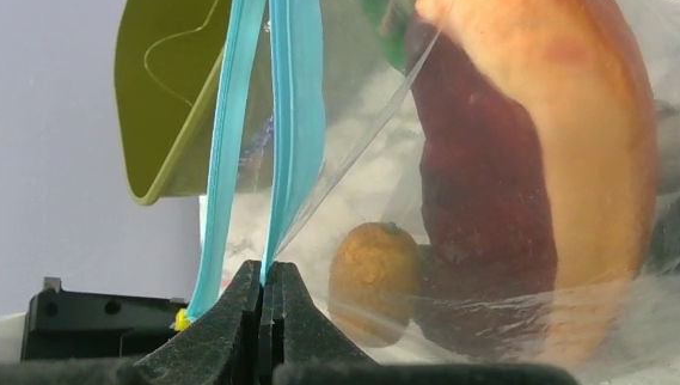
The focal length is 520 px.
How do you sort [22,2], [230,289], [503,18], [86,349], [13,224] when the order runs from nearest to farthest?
1. [230,289]
2. [503,18]
3. [86,349]
4. [13,224]
5. [22,2]

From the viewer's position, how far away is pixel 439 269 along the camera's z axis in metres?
0.207

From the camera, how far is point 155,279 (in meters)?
0.827

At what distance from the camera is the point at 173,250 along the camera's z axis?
853 mm

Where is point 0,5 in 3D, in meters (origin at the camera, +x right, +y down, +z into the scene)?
(-0.516, -0.285, 0.745)

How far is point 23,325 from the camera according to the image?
27.6 cm

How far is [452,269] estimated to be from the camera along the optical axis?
20.8 cm

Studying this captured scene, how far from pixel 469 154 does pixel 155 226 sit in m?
0.741

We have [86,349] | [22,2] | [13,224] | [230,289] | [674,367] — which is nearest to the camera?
[230,289]

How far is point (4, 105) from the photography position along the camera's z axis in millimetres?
728

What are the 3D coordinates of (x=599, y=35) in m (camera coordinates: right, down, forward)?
(0.088, -0.053, 0.185)

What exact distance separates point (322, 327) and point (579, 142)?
13.6 cm

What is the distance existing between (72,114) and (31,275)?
25.7 cm

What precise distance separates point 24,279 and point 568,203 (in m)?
0.756

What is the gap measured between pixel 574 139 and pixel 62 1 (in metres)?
0.860

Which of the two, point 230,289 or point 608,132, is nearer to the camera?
point 230,289

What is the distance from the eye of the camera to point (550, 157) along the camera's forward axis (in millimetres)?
192

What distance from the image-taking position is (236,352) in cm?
8.1

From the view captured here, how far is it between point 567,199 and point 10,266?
2.491ft

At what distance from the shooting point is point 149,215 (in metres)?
0.837

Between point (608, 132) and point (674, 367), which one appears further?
point (674, 367)

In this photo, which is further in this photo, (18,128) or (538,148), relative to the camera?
(18,128)

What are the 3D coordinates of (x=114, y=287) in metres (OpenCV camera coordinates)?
(-0.357, 0.150, 0.783)
